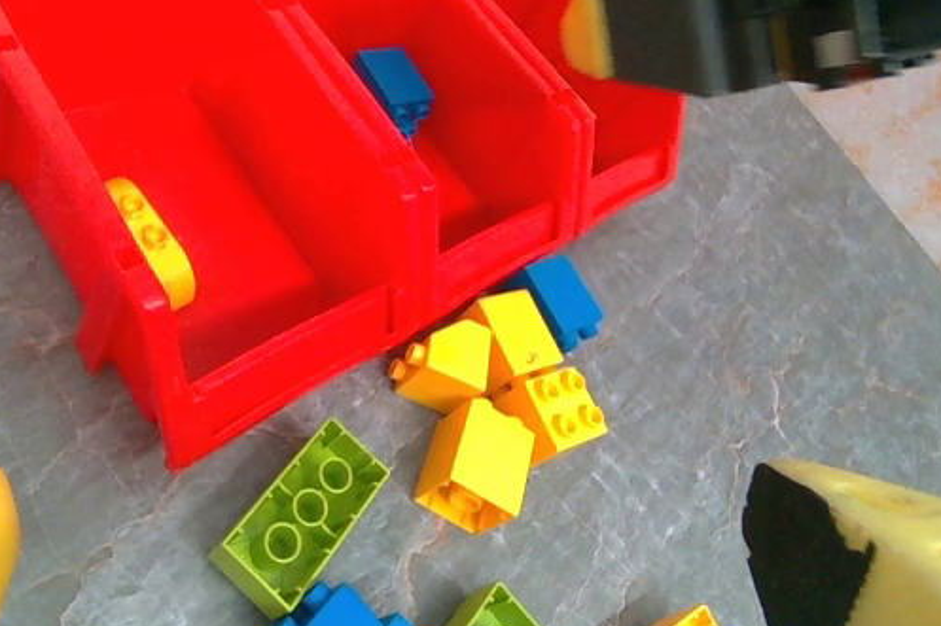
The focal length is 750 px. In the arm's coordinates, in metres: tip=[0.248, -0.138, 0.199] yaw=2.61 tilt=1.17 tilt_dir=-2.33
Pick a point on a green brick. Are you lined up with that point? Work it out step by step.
Green brick: pixel (303, 513)
Going straight down, the gripper lands: below the picture
Error right in the picture ≈ 0.057 m
Error up in the picture ≈ 0.055 m
Picture right, in the arm's axes = (cos(yaw), sin(yaw)) = (cos(2.61), sin(2.61)) = (-0.862, 0.507)
Picture up, in the arm's axes = (-sin(yaw), cos(yaw)) = (-0.507, -0.862)
Move = error right × picture right + error up × picture up = 0.057 × (-0.862, 0.507) + 0.055 × (-0.507, -0.862) = (-0.077, -0.019) m
Goal = tip + move = (0.248, -0.138) + (-0.077, -0.019) = (0.171, -0.157) m
Distance to move = √((-0.077)² + (-0.019)²) = 0.079 m
Lined up (within 0.02 m)? 0.079 ≥ 0.02, so no
